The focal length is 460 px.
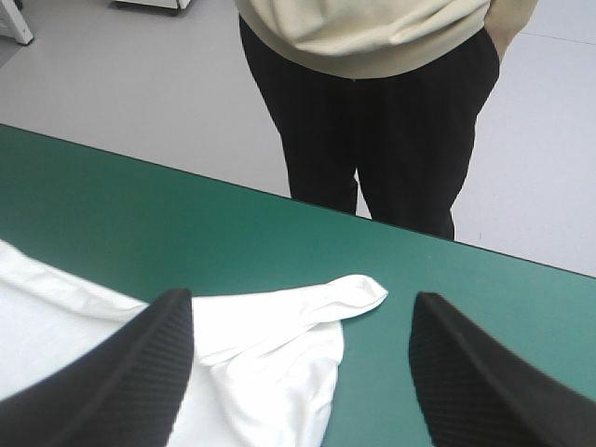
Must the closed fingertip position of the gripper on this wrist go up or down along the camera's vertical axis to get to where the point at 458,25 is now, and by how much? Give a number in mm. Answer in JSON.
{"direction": "up", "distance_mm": 213}

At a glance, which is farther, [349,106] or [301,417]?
[349,106]

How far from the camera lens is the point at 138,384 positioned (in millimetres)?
85

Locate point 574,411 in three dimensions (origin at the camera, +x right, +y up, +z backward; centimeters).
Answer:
(4.1, -3.1, -6.9)

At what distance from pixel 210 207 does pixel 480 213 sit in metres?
0.957

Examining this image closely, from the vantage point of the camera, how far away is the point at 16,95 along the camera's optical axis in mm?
1687

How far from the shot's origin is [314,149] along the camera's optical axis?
0.713 m

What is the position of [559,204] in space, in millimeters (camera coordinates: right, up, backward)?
(711, -7, -1258)

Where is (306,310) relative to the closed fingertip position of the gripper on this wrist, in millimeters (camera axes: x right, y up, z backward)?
(8, -66, -293)

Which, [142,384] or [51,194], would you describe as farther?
[51,194]

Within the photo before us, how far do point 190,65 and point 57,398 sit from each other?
1802 millimetres

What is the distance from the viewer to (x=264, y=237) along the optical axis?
0.471 m

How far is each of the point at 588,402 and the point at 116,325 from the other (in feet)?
1.340

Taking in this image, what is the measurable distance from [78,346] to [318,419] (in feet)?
0.704

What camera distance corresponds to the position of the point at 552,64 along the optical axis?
62.68 inches

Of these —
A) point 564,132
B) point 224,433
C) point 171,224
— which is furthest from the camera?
point 564,132

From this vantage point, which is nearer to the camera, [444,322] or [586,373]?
[444,322]

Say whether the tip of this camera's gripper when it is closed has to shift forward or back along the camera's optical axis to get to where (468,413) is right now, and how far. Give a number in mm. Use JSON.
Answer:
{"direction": "back", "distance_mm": 37}

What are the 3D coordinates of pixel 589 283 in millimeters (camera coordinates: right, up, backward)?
(267, -75, -425)

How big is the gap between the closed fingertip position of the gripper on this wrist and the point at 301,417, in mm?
280

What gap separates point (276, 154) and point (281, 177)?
0.098 metres

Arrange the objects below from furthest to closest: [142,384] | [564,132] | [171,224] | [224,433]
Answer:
1. [564,132]
2. [171,224]
3. [224,433]
4. [142,384]

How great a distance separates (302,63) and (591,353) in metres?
0.414

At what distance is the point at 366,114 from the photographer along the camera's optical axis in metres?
0.591

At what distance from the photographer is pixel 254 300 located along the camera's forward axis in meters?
0.424

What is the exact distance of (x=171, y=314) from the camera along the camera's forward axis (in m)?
0.102

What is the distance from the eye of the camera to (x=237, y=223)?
1.580 ft
